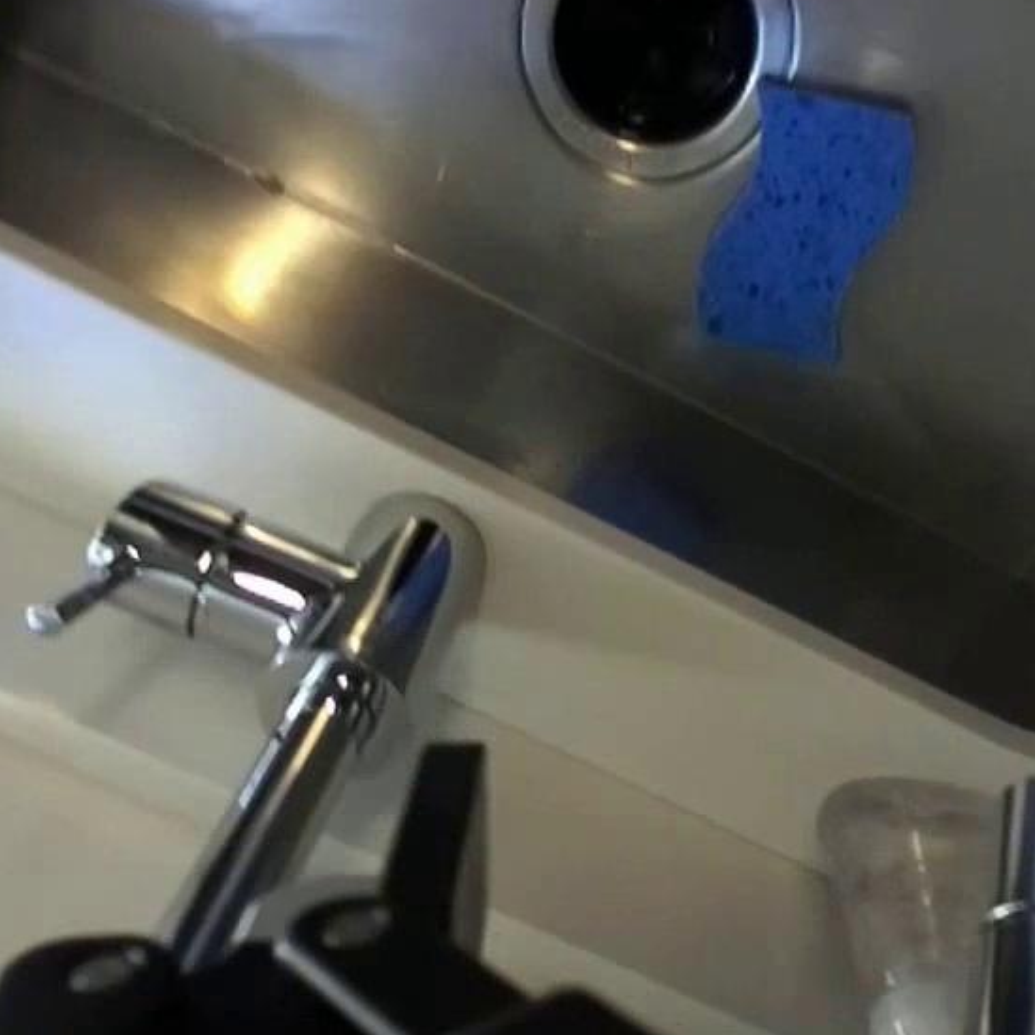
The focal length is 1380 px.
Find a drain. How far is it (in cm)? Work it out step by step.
Location: (649, 42)
Endpoints: (525, 74), (783, 74)
Size in pixels = 783 − 525 = 258 px
Physical size ≈ 10.9 cm
Depth = focal length × physical size / size in pixels = 1380 × 10.9 / 258 = 58.3 cm
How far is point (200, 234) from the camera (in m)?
0.577
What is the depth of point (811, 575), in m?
0.608
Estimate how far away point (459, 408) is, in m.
0.576
